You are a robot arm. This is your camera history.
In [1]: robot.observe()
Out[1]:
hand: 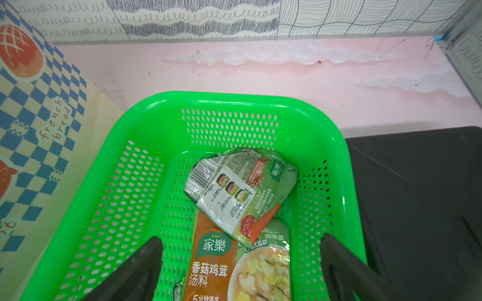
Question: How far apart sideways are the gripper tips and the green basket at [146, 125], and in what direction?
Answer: Left by 12.3 cm

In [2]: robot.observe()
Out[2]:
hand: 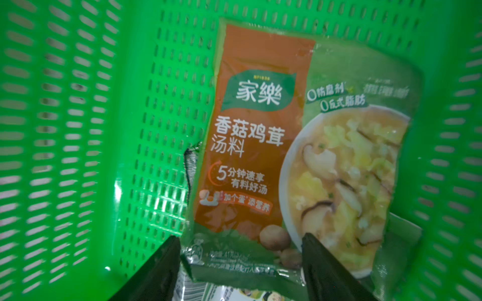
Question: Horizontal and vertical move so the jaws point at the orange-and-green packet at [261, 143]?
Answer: Right by 1.4 cm / up by 4.1 cm

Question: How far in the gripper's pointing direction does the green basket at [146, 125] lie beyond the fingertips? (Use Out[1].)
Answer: 14.7 cm

